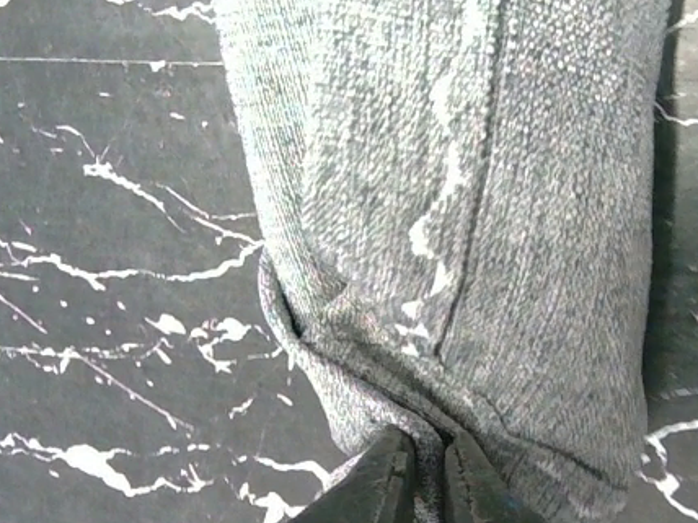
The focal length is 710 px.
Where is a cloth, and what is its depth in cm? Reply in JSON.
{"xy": [444, 79], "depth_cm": 12.3}
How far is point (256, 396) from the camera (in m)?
0.199
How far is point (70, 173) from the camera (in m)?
0.195
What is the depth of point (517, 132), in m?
0.124
